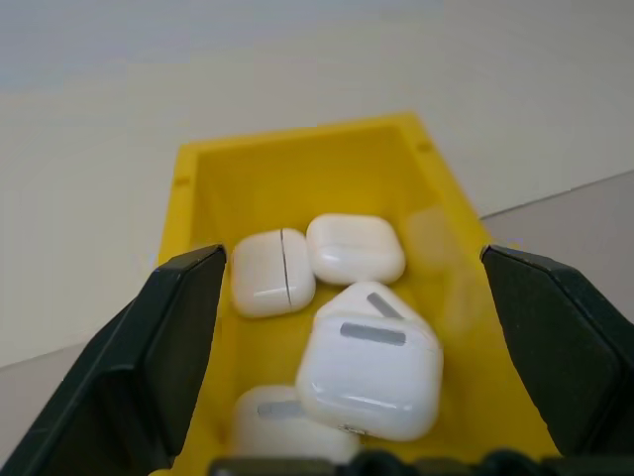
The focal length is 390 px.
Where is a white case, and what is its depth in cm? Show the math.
Location: (370, 371)
Edges: (302, 361), (440, 388)
Apparent size = √((440 - 302)² + (388 - 361)²) = 141 px
Actual size ≈ 4.9 cm
Distance from the camera = focal length · actual size / apparent size = 390 · 4.9 / 141 = 13.6 cm
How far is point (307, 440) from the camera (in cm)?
13.6
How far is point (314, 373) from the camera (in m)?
0.137
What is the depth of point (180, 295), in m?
0.071
